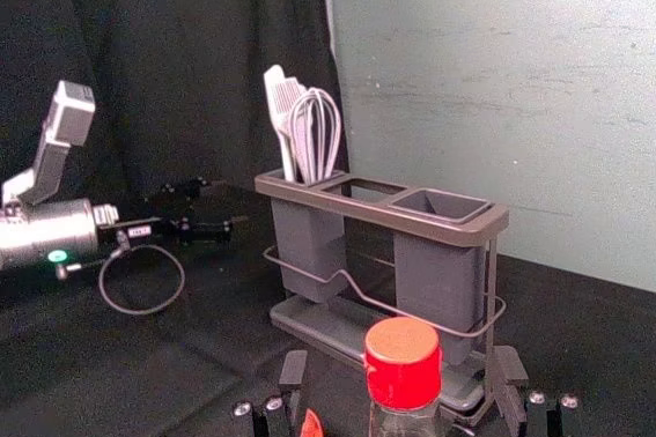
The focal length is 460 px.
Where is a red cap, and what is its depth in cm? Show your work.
Location: (402, 345)
Edge pixels: (403, 317), (403, 409)
Apparent size = 409 - 317 = 92 px
Real size: about 3.4 cm
Distance = focal length * real size / apparent size = 460 * 3.4 / 92 = 17.0 cm
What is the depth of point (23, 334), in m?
0.48
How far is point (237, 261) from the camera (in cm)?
61.5
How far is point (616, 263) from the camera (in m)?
0.79
